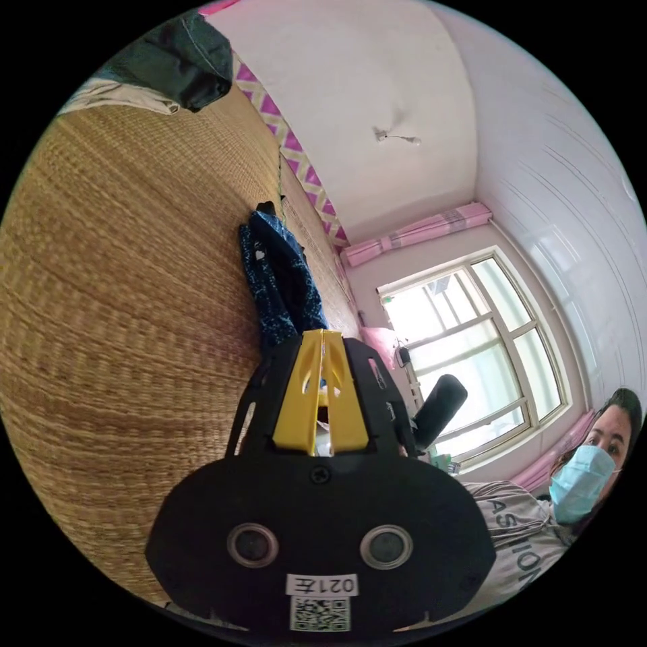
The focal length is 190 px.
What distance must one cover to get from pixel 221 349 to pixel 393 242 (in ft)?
8.367

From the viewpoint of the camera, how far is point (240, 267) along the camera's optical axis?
0.888ft

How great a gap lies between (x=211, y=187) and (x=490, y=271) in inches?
118.33

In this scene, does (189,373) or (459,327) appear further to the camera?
(459,327)

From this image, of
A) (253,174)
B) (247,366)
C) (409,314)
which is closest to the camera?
(247,366)

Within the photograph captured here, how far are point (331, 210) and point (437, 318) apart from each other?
6.001 feet

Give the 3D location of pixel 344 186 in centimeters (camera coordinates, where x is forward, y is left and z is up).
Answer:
(180.5, -21.3, 162.1)

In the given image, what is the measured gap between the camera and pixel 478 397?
1.578 meters

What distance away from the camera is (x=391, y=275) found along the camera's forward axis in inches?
88.83

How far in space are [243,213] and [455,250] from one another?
2.654 metres

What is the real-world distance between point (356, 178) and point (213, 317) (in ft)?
7.631

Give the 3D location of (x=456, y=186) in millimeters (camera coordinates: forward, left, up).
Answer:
(1789, -1801, 1960)

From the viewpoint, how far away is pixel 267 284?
281 millimetres

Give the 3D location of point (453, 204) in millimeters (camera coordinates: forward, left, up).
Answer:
(2051, -1868, 1822)

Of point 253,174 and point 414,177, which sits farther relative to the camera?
point 414,177

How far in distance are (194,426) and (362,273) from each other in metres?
2.498

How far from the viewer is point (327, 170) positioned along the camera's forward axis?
5.292 ft

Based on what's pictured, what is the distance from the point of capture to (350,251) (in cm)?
234.7

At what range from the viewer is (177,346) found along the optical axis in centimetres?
13.8

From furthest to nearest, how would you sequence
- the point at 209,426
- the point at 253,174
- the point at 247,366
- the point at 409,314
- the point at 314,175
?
the point at 409,314 > the point at 314,175 > the point at 253,174 > the point at 247,366 > the point at 209,426

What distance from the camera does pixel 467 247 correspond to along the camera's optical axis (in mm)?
1975

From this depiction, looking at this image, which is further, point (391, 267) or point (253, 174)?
point (391, 267)

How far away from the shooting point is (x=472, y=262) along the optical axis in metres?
2.021
